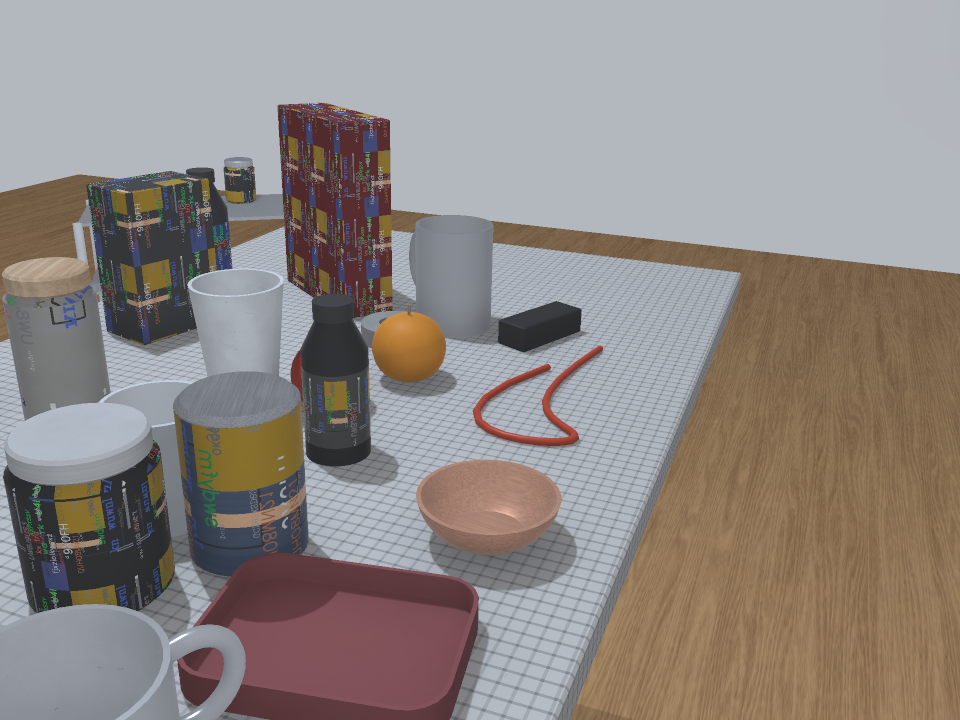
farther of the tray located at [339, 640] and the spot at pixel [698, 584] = The spot at pixel [698, 584]
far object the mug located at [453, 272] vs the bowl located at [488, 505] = The mug
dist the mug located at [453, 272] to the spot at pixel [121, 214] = 320 mm
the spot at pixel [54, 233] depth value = 4909 mm
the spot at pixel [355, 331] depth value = 672 mm
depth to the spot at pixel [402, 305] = 1039 mm
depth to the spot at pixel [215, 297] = 716 mm
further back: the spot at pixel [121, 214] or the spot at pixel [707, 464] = The spot at pixel [707, 464]
